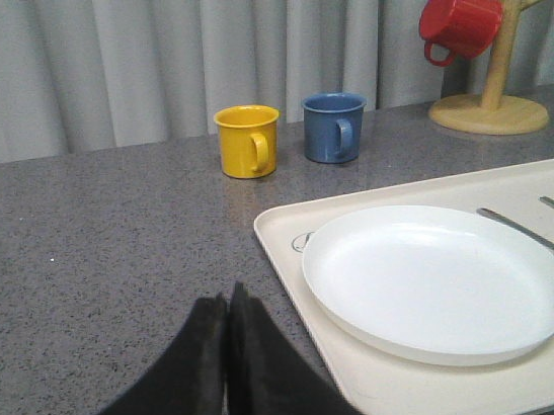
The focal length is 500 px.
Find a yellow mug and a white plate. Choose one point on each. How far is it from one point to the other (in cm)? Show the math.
Yellow mug: at (246, 127), depth: about 55.9 cm
White plate: at (438, 285), depth: about 38.7 cm
Offset across the image: about 21.2 cm
Depth offset = 55.9 - 38.7 = 17.2 cm
Total distance = sqrt(offset across the image^2 + depth offset^2) = sqrt(21.2^2 + 17.2^2) = 27.3 cm
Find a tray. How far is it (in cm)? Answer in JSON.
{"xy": [428, 404], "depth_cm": 29.5}
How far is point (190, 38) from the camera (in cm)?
69.3
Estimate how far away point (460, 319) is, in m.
0.35
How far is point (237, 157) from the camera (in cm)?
58.7
